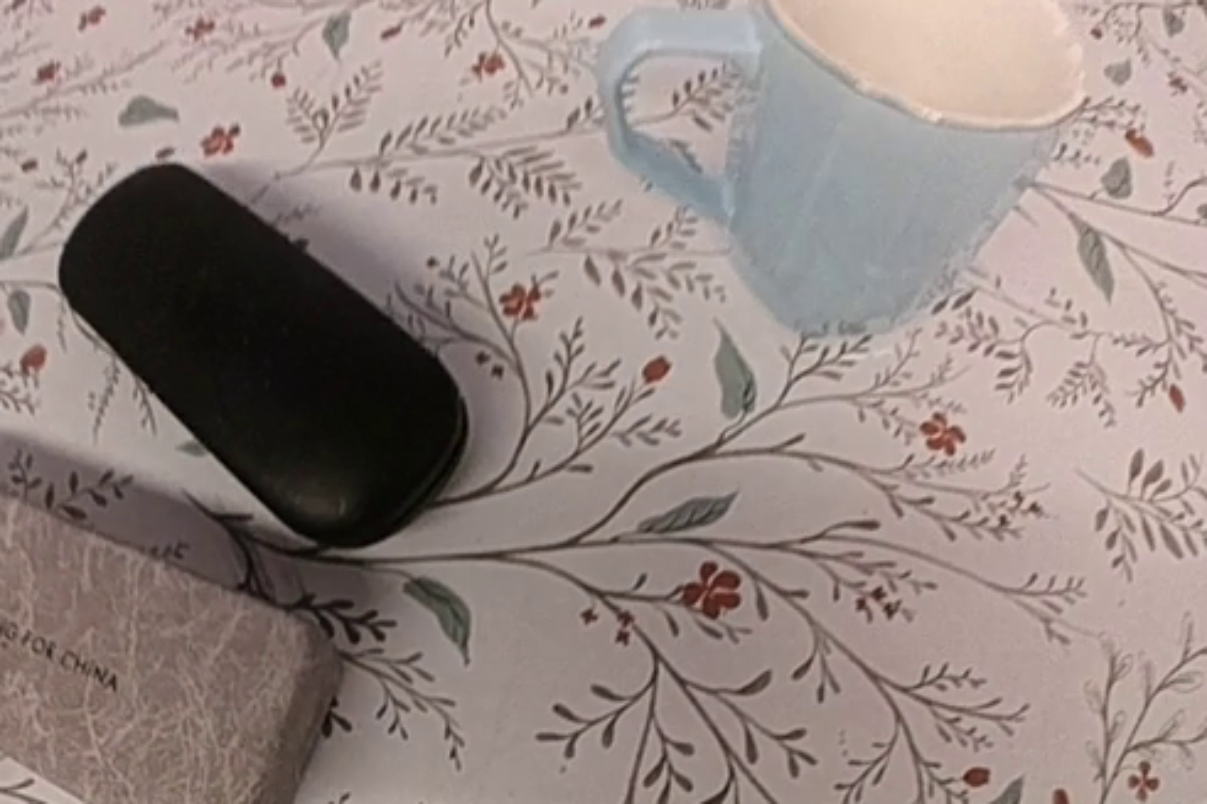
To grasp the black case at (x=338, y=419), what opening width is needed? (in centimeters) Around 5.8 centimeters.
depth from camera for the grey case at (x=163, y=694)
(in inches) Around 7.4 inches.
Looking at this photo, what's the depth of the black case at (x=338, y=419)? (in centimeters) Around 21.2 centimeters.
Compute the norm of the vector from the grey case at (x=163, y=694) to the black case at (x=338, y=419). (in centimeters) Around 8.2 centimeters.
